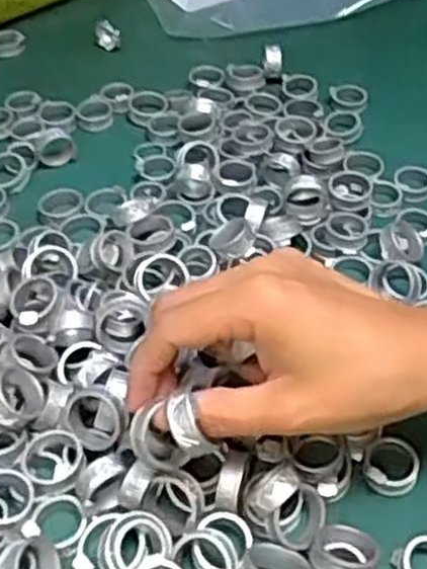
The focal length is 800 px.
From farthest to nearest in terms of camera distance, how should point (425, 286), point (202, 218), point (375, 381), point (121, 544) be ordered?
point (202, 218) → point (425, 286) → point (121, 544) → point (375, 381)

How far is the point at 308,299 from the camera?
30.3 cm

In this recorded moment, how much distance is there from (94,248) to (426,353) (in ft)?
0.645

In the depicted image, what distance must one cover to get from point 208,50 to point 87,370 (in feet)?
1.032

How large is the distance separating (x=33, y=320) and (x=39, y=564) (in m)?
0.107

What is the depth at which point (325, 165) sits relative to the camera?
48.8cm

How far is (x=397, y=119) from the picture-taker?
525 millimetres

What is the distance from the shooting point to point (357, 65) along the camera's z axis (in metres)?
0.570

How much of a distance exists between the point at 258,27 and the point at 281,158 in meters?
0.182

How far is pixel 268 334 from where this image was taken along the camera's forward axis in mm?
300

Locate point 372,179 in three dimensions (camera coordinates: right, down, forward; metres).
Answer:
(0.097, -0.063, 0.478)

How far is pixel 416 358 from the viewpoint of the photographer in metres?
0.303

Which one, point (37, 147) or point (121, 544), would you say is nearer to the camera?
point (121, 544)

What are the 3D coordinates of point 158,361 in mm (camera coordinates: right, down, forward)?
(-21, 29, 320)

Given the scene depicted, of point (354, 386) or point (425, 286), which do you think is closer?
point (354, 386)

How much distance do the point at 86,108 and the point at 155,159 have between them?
7.7 cm

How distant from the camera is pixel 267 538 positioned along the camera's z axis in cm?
33.6

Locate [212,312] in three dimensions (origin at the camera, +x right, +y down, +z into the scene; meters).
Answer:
(0.000, 0.010, 0.305)

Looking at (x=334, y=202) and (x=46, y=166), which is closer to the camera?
(x=334, y=202)

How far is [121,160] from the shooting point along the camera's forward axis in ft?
1.701

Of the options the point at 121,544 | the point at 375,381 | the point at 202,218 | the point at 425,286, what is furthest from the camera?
the point at 202,218

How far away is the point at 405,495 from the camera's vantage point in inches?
13.78

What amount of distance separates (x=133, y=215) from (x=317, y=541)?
0.203m
